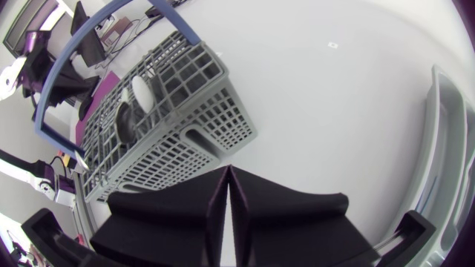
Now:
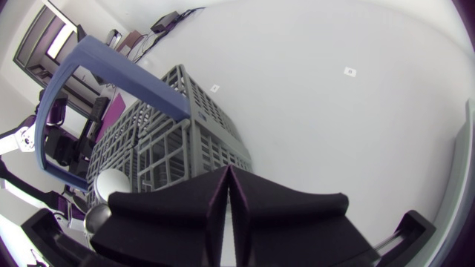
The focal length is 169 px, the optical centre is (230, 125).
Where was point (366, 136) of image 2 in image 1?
[347, 86]
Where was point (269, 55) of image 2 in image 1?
[266, 32]
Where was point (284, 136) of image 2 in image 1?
[282, 85]
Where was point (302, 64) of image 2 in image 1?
[294, 38]
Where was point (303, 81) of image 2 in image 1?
[295, 49]
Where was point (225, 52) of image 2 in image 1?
[226, 29]
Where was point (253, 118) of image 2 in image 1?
[254, 74]
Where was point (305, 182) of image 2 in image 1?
[303, 117]
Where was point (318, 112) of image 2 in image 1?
[308, 69]
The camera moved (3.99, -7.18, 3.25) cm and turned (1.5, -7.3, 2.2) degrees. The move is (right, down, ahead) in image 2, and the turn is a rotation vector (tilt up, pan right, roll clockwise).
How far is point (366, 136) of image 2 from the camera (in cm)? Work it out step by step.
Match in image 1: (347, 86)
Lens distortion: too large to triangulate
Depth by eye ~ 14.6 cm
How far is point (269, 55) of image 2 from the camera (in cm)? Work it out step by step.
Match in image 1: (266, 32)
Lens distortion: too large to triangulate
Depth by eye ~ 28.1 cm
